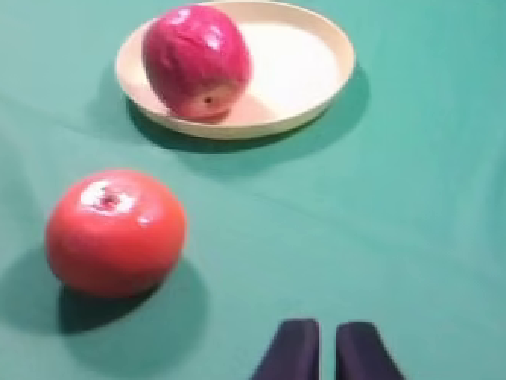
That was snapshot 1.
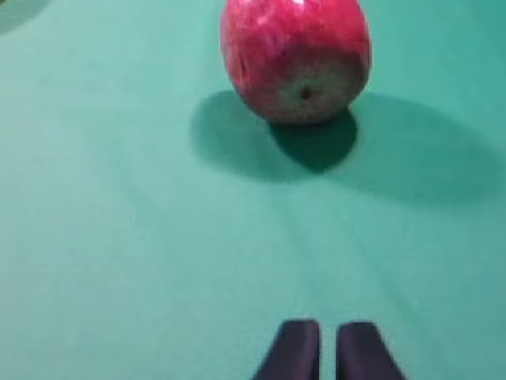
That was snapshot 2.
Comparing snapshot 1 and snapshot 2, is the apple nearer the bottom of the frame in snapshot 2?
No
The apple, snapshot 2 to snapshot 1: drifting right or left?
Left
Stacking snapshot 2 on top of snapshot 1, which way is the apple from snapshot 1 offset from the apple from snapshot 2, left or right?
Left
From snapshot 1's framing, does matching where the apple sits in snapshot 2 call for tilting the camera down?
Yes
